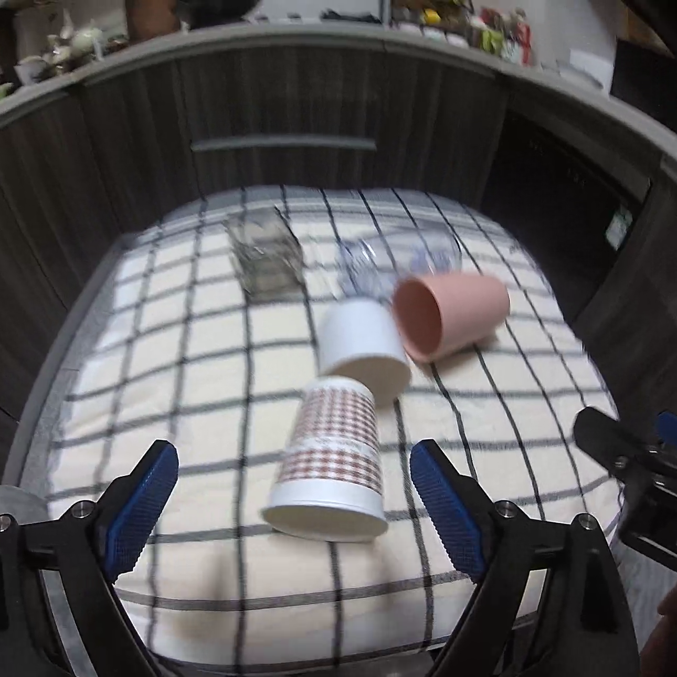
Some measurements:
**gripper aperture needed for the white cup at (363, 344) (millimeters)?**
About 75 mm.

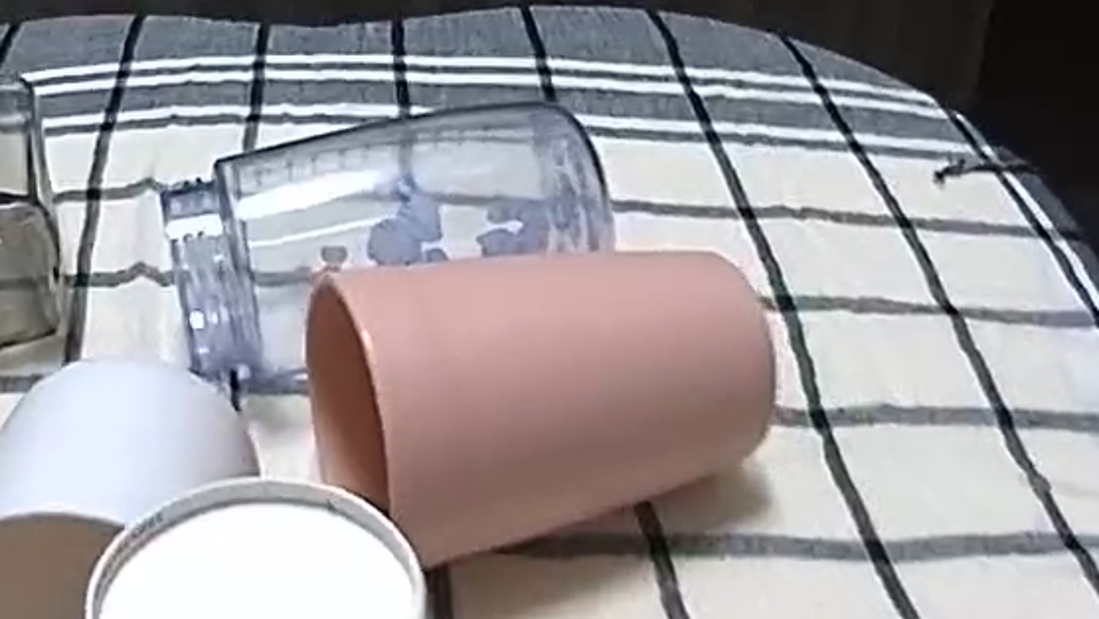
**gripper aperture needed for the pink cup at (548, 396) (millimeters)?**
About 65 mm.

